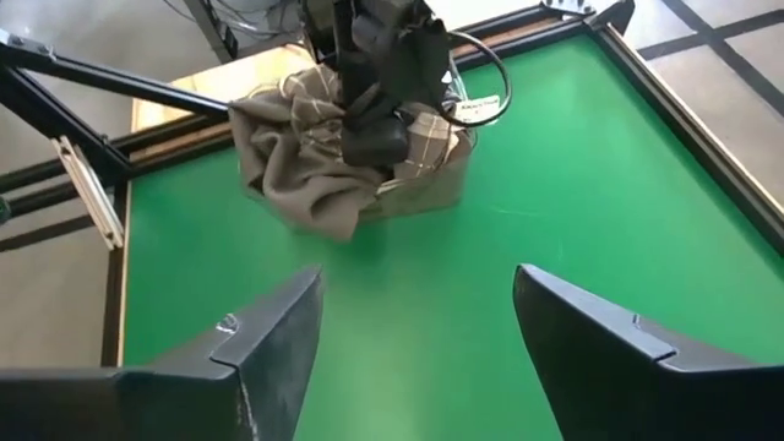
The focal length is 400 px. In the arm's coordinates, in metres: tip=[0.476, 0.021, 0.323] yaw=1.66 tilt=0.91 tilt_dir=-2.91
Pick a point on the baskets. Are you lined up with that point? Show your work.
Baskets: pixel (431, 191)
Going straight down, the gripper lands at: (462, 410)
Gap right in the image ≈ -0.013 m
Gap up in the image ≈ 0.221 m
Image right, in the arm's axes = (cos(yaw), sin(yaw)) = (cos(1.66), sin(1.66)) = (-0.089, 0.996)
Image up, in the arm's axes = (-sin(yaw), cos(yaw)) = (-0.996, -0.089)
Move = gap right × image right + gap up × image up = -0.013 × (-0.089, 0.996) + 0.221 × (-0.996, -0.089) = (-0.219, -0.033) m
Target = tip + move = (0.476, 0.021) + (-0.219, -0.033) = (0.257, -0.012) m
Length of the move = √((-0.219)² + (-0.033)²) = 0.221 m
Lined up (within 0.02 m)? 0.221 ≥ 0.02, so no
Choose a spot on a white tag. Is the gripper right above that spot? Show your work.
White tag: pixel (482, 109)
Going straight down, the gripper lands at: (462, 410)
Gap right in the image ≈ 0.045 m
Gap up in the image ≈ 0.251 m
Image right, in the arm's axes = (cos(yaw), sin(yaw)) = (cos(1.66), sin(1.66)) = (-0.089, 0.996)
Image up, in the arm's axes = (-sin(yaw), cos(yaw)) = (-0.996, -0.089)
Move = gap right × image right + gap up × image up = 0.045 × (-0.089, 0.996) + 0.251 × (-0.996, -0.089) = (-0.254, 0.022) m
Target = tip + move = (0.476, 0.021) + (-0.254, 0.022) = (0.222, 0.043) m
Length of the move = √((-0.254)² + 0.022²) = 0.255 m
Lined up (within 0.02 m)? 0.255 ≥ 0.02, so no
